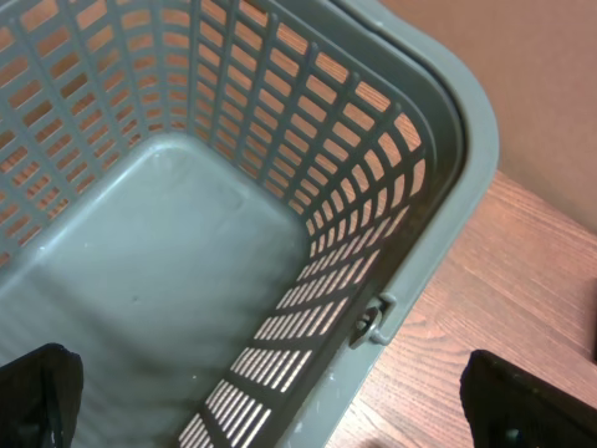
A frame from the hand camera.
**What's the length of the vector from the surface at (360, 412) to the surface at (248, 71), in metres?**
0.364 m

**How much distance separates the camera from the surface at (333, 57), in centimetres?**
26.3 cm

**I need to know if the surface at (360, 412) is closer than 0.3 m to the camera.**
no

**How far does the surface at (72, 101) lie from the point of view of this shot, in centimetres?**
32.2 cm

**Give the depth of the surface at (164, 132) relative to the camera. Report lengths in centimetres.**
46.0 cm

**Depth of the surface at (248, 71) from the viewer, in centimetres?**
33.3 cm

